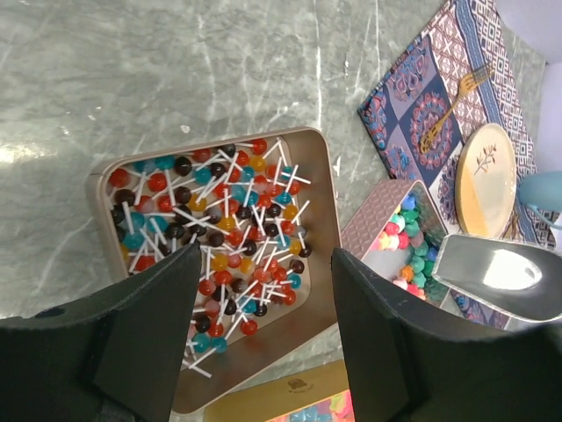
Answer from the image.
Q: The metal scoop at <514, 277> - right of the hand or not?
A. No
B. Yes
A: B. Yes
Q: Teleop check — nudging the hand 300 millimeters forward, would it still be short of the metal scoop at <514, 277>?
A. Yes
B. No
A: B. No
